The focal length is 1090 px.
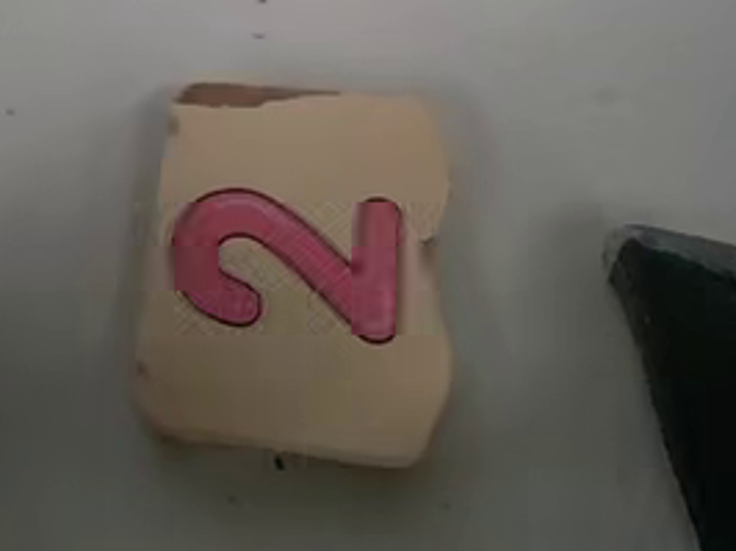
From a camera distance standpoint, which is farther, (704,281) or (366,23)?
(366,23)

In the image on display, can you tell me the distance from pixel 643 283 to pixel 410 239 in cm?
2.0

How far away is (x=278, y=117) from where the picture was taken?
0.106 metres

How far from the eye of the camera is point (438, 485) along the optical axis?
100 millimetres

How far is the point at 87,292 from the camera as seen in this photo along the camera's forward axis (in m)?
0.099

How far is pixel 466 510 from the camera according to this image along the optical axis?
0.099 meters

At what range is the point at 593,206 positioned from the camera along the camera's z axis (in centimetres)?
11.1

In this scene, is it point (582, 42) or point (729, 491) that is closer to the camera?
point (729, 491)

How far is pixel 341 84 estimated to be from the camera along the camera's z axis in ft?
0.364

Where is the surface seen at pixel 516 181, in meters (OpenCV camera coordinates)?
(0.014, -0.009, 0.111)

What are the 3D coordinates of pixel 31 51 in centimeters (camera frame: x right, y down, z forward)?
(-3.4, -2.3, 10.7)

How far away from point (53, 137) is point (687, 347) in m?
0.060

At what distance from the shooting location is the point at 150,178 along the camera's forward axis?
10.4cm

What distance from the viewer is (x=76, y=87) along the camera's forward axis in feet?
0.349

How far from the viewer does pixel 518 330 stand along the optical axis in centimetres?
10.6

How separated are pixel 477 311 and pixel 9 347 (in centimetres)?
4.3

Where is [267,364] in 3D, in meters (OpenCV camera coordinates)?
(-0.009, 0.008, 0.096)
